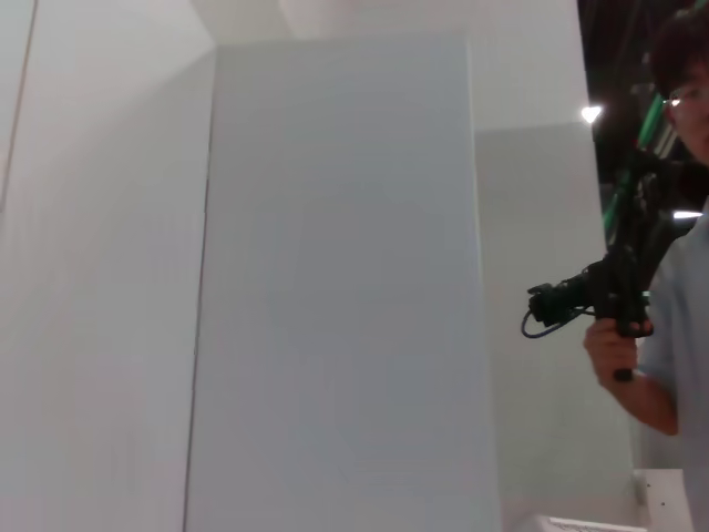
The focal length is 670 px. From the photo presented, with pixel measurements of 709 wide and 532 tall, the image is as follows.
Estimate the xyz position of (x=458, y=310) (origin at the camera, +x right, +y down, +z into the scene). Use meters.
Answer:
(0.143, 0.054, 0.871)

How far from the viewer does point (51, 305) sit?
1.950 feet

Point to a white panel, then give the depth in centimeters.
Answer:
(334, 288), 89.4 centimeters

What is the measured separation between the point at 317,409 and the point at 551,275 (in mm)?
1258

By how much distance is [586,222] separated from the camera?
6.417 feet

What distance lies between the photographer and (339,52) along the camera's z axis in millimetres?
1017

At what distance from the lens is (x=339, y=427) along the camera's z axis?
2.736ft

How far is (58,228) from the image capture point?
2.009ft

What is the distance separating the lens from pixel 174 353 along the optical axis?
824 millimetres

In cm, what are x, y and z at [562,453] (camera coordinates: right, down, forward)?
(57.0, 49.0, 180.3)

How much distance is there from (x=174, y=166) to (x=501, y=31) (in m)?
1.624

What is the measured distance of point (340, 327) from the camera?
0.876m

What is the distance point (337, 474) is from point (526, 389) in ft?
3.810

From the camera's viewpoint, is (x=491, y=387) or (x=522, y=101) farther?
(x=522, y=101)

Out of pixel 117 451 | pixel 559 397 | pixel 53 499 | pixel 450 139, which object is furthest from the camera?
pixel 559 397

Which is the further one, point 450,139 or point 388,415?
point 450,139

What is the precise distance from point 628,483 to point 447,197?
122.1 centimetres

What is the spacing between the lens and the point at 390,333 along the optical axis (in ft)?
2.846
